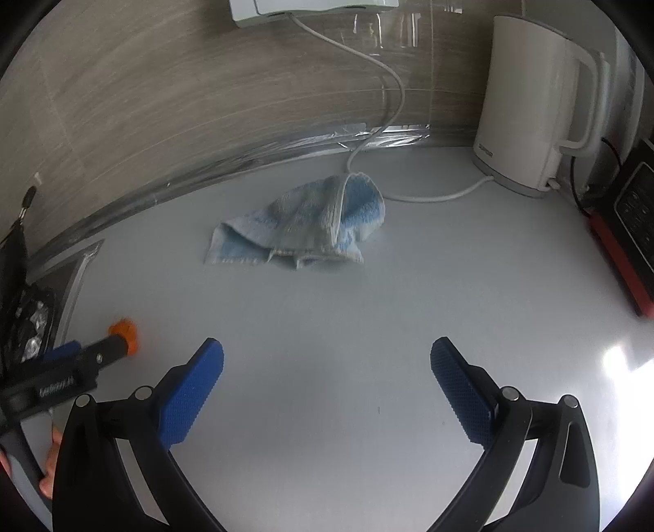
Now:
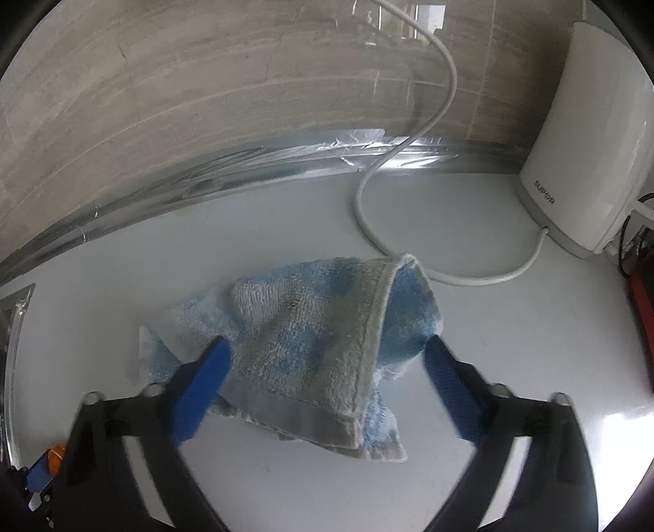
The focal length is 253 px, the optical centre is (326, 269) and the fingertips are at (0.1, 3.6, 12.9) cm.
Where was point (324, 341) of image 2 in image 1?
[320, 209]
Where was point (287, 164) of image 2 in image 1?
[304, 148]
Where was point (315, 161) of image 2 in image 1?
[321, 146]
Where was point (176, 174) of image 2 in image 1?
[232, 156]
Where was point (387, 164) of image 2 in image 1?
[370, 144]
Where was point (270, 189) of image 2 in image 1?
[293, 163]
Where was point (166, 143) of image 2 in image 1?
[225, 136]
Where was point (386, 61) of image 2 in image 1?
[362, 79]
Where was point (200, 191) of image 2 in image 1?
[247, 167]
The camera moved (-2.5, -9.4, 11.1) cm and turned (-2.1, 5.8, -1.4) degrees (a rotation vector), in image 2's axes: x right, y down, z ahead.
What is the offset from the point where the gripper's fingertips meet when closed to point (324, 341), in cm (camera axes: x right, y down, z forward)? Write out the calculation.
Same point in image 1: (320, 209)
Lens distortion: small
Without the rotation = (320, 209) rotated by (2.1, -5.8, 1.4) degrees = (296, 198)
Shift in y = 198 - 341 = -143 px
Pixels from centre = 198 - 269 = -71 px
Depth = (focal length × move down - pixels from centre × move ahead) / shift = (253 × (-9.4) - (-71) × 11.1) / (-143) = (-2378.2 - (-788.1)) / (-143) = -1590.1 / (-143) = 11.1 cm
Right of the camera = (x - centre x) × depth / focal length = (324 - 326) × 11.1 / 253 = -0.1 cm
Down from the camera = (y - centre y) × depth / focal length = (341 - 269) × 11.1 / 253 = 3.2 cm
From the fingertips = (right, down, depth) - fingertips = (-0.1, 3.2, 11.1) - (0.1, 3.6, 12.9) = (-0.2, -0.4, -1.8) cm
Would closing now pinch that exact spot? yes
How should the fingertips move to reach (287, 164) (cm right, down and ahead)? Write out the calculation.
Same point in image 1: (304, 148)
Lens distortion: too large to triangulate
Estimated depth ≈ 21.8 cm
Right of the camera ≈ -3.6 cm
Down from the camera ≈ -9.7 cm
From the fingertips = (right, down, depth) - fingertips = (-3.6, -9.7, 21.8) - (0.1, 3.6, 12.9) = (-3.7, -13.3, 8.9) cm
Would closing now pinch that exact spot? no
